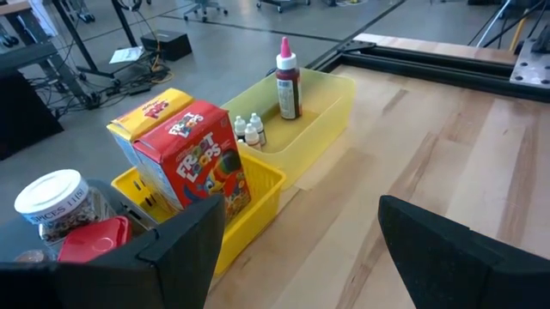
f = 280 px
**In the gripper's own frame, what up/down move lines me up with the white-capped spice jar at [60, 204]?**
down: 4.4 cm

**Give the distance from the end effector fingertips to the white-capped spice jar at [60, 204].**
18.8 cm

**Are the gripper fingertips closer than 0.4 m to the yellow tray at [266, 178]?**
yep

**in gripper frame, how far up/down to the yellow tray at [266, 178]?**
down: 6.2 cm

